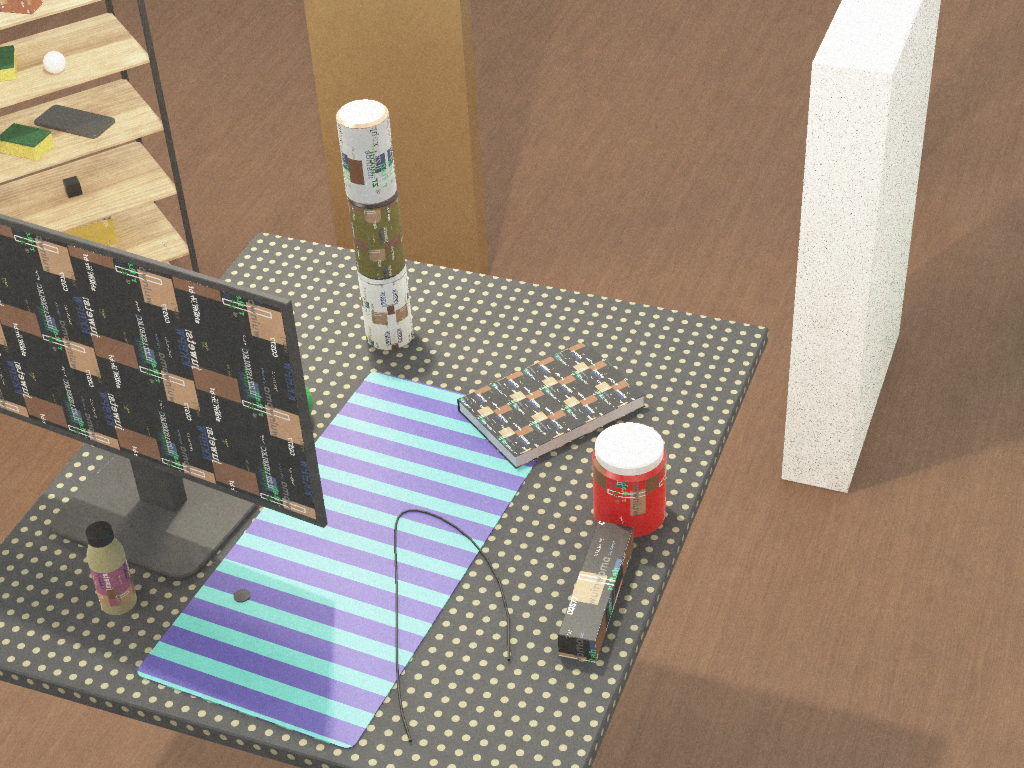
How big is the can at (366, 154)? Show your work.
True span ~ 13.4 cm
Opposite edges: (360, 100), (372, 204)
Span in pixels = sqrt((372 - 360)**2 + (204 - 100)**2) = 105 px
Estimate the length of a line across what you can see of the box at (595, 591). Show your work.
True span ~ 4.8 cm
Opposite edges: (576, 585), (616, 598)
Span in pixels = sqrt((616 - 576)**2 + (598 - 585)**2) = 42 px
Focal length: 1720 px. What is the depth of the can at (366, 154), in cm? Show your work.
Distance from the camera = focal length * true span / span in pixels = 1720 * 13.4 / 105 = 219.5 cm
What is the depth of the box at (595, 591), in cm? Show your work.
Distance from the camera = focal length * true span / span in pixels = 1720 * 4.8 / 42 = 196.6 cm
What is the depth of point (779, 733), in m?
2.839
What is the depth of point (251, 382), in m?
1.884
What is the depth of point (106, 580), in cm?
198.3
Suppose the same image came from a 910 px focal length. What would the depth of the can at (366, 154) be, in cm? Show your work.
Distance from the camera = focal length * true span / span in pixels = 910 * 13.4 / 105 = 116.1 cm
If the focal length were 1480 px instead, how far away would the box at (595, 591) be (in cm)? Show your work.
Distance from the camera = focal length * true span / span in pixels = 1480 * 4.8 / 42 = 169.1 cm
